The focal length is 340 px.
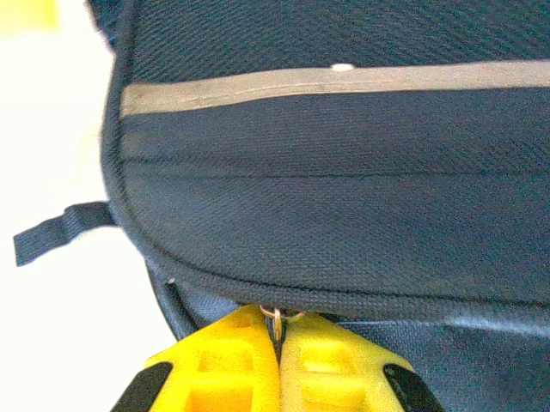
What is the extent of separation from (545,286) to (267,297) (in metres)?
0.056

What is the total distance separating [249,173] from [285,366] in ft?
0.164

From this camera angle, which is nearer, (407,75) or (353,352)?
(353,352)

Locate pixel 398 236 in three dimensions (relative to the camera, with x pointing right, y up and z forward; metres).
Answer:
(0.029, -0.007, 0.077)

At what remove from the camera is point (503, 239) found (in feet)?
0.246

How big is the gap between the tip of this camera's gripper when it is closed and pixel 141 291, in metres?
0.160

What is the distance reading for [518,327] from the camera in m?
0.064

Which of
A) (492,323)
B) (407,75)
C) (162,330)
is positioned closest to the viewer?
(492,323)

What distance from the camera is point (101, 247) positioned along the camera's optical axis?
0.775 feet

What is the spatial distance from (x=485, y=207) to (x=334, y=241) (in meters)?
0.039

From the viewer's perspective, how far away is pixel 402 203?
8.2 cm

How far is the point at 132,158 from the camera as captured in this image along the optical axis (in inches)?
3.76

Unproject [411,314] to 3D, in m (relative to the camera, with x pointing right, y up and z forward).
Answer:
(0.028, -0.022, 0.066)

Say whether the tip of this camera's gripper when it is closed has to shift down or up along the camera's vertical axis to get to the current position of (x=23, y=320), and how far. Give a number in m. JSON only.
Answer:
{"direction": "down", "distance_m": 0.050}

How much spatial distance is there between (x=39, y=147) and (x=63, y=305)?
0.415ft

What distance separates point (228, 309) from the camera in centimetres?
10.6

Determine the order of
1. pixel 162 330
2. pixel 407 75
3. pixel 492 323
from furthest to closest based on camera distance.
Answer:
1. pixel 162 330
2. pixel 407 75
3. pixel 492 323

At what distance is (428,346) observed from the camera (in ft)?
0.339

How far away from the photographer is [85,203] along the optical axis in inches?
9.27

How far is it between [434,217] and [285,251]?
3.6cm

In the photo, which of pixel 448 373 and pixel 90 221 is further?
pixel 90 221

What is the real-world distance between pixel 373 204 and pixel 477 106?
44 millimetres

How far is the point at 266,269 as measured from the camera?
0.246 feet

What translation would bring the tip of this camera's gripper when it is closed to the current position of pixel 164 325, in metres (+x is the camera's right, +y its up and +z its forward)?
(-0.071, -0.044, 0.123)

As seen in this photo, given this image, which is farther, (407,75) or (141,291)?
(141,291)

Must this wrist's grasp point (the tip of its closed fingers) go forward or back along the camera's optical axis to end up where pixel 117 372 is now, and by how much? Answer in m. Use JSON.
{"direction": "forward", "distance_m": 0.125}

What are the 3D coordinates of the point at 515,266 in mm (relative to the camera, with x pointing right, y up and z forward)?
(51, -13, 70)
